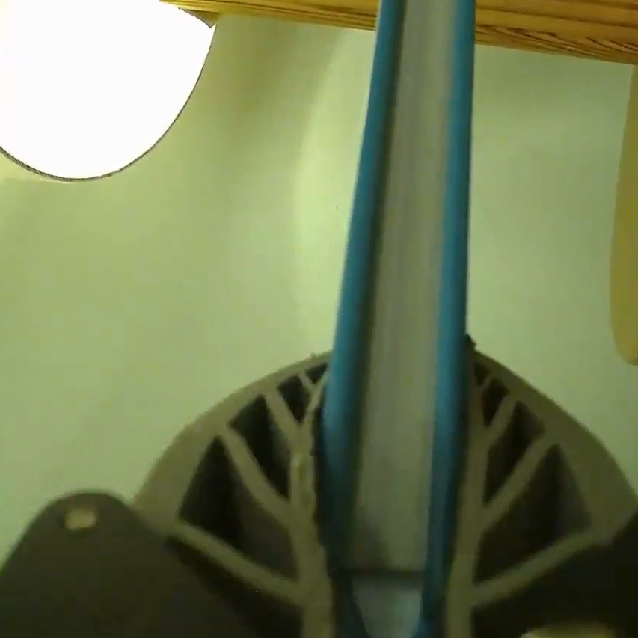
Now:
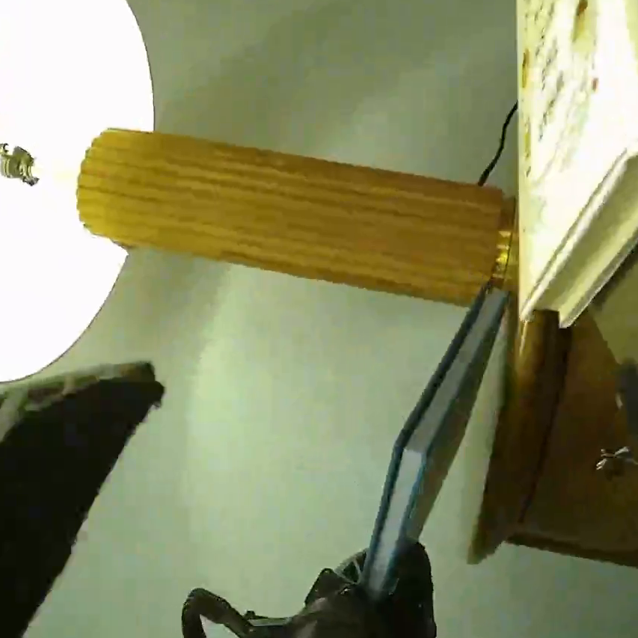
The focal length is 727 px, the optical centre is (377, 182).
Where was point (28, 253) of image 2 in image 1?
[101, 50]
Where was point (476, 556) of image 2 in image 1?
out of view
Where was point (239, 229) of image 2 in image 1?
out of view
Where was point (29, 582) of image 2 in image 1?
on the gripper
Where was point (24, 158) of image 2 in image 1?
out of view
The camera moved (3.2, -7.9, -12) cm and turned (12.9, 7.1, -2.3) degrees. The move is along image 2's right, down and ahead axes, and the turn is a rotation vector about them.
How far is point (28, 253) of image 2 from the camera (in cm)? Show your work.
Match in image 1: (101, 50)
Lens distortion: too large to triangulate
Estimated depth ≈ 95.8 cm
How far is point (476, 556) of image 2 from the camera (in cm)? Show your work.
Match in image 1: out of view, so can't triangulate
Estimated depth ≈ 53.1 cm
